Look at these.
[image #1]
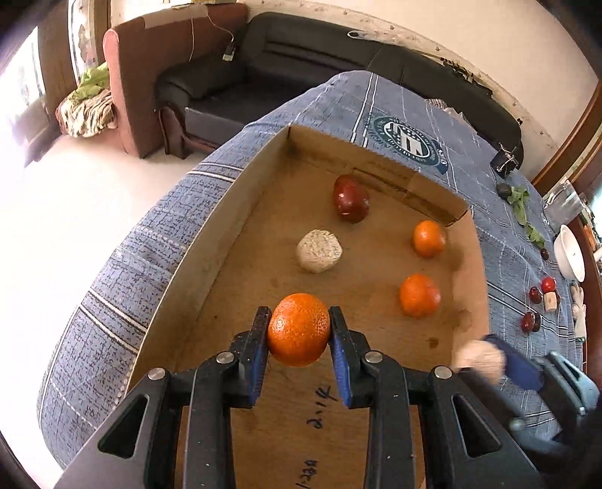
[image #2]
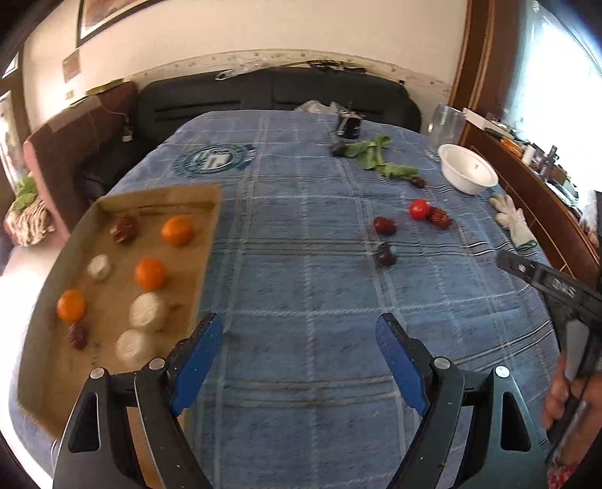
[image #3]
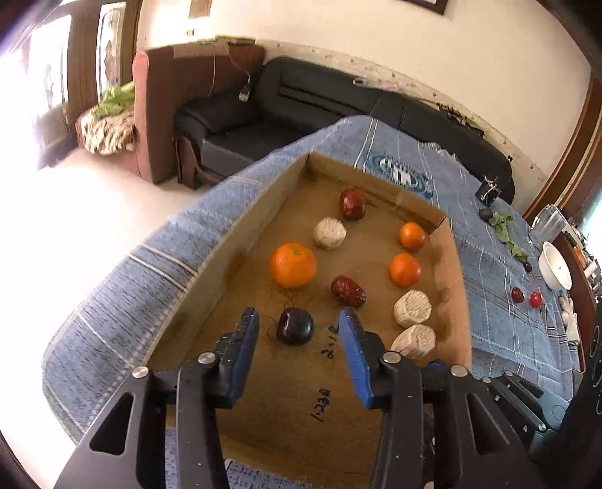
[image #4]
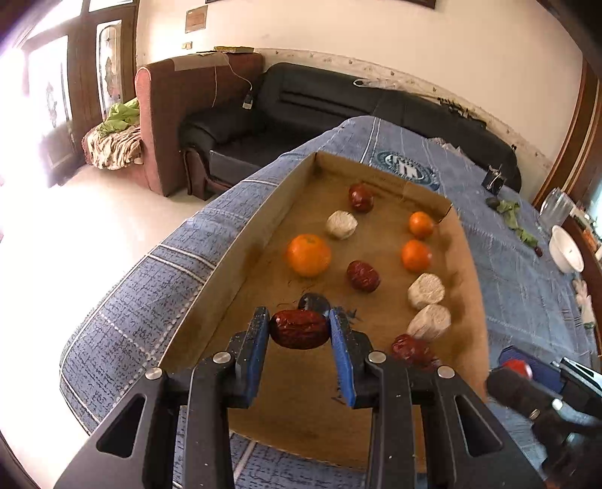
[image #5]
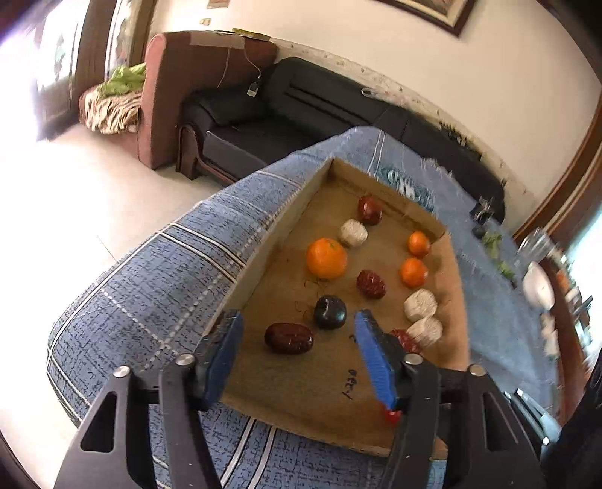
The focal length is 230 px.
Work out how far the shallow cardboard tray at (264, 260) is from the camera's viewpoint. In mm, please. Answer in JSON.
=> {"answer_mm": 170}
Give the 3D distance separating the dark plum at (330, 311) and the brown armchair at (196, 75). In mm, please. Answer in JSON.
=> {"answer_mm": 1447}
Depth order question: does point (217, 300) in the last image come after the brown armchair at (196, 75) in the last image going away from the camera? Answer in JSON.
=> {"answer": false}
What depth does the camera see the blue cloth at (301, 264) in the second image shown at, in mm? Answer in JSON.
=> {"answer_mm": 238}
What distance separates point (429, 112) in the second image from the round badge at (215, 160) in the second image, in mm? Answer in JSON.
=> {"answer_mm": 1579}
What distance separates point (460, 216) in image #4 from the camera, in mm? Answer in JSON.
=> {"answer_mm": 316}
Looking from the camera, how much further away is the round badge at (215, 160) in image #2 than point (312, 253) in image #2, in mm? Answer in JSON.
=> {"answer_mm": 130}
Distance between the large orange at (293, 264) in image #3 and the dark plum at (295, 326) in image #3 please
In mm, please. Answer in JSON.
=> {"answer_mm": 44}
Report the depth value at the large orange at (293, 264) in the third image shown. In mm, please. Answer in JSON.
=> {"answer_mm": 166}
